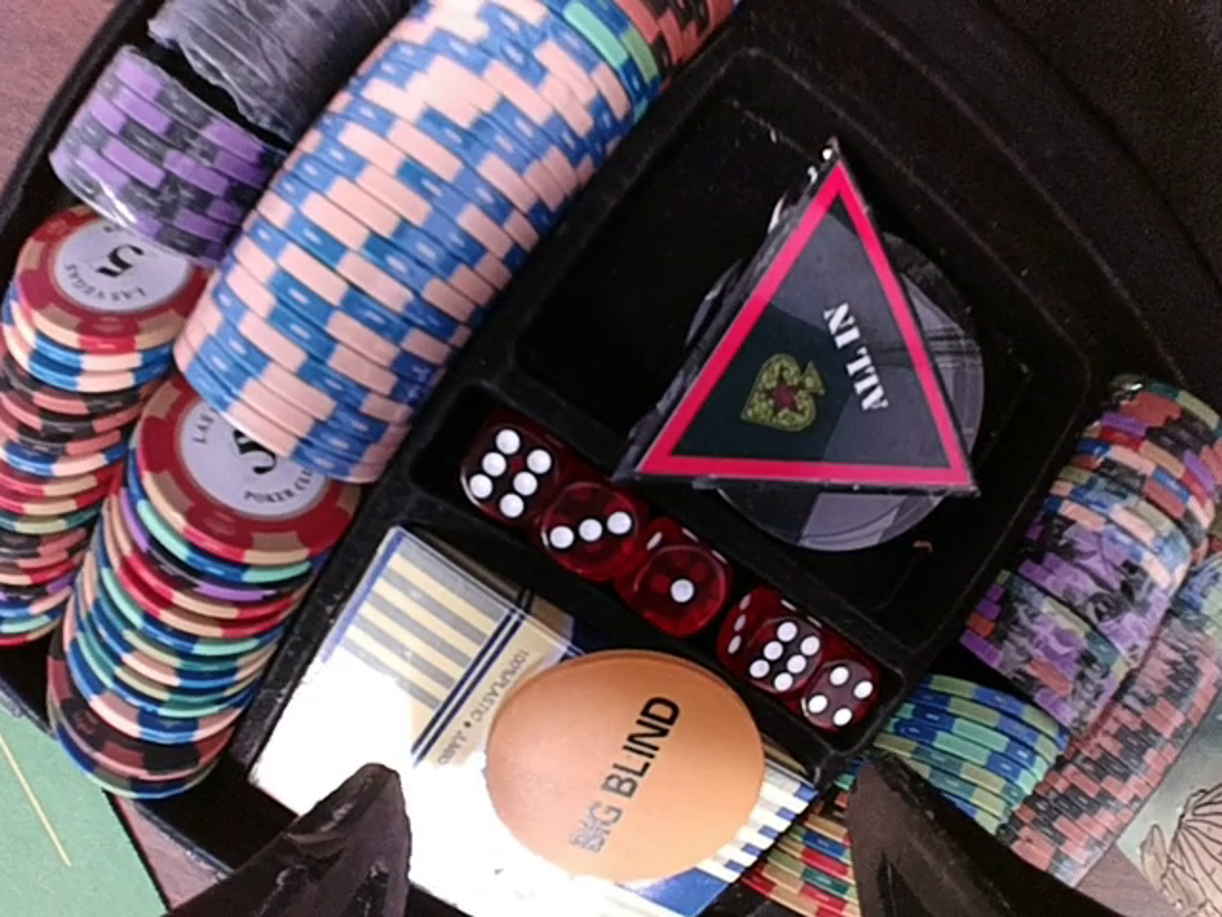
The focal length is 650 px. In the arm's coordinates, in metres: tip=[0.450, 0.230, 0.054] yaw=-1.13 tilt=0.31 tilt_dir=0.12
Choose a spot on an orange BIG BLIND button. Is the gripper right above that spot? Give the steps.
Orange BIG BLIND button: at (625, 765)
Where the gripper would land: (624, 775)
Error right in the image ≈ 0.000 m
Error up in the image ≈ 0.002 m
Image right, in the arm's axes = (cos(yaw), sin(yaw)) = (cos(-1.13), sin(-1.13)) = (0.427, -0.904)
Image up, in the arm's axes = (-sin(yaw), cos(yaw)) = (0.904, 0.427)
Move = error right × image right + error up × image up = 0.000 × (0.427, -0.904) + 0.002 × (0.904, 0.427) = (0.002, 0.001) m
New position = tip + move = (0.450, 0.230) + (0.002, 0.001) = (0.452, 0.231) m
Distance to move = √(0.002² + 0.001²) = 0.002 m
Lined up (within 0.02 m)? 0.002 < 0.02, so yes
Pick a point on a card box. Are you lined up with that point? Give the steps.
Card box: at (411, 660)
Where the gripper would land: (624, 775)
Error right in the image ≈ -0.034 m
Error up in the image ≈ 0.021 m
Image right, in the arm's axes = (cos(yaw), sin(yaw)) = (cos(-1.13), sin(-1.13)) = (0.427, -0.904)
Image up, in the arm's axes = (-sin(yaw), cos(yaw)) = (0.904, 0.427)
Move = error right × image right + error up × image up = -0.034 × (0.427, -0.904) + 0.021 × (0.904, 0.427) = (0.004, 0.040) m
New position = tip + move = (0.450, 0.230) + (0.004, 0.040) = (0.454, 0.270) m
Distance to move = √(0.004² + 0.040²) = 0.040 m
Lined up (within 0.02 m)? 0.040 ≥ 0.02, so no
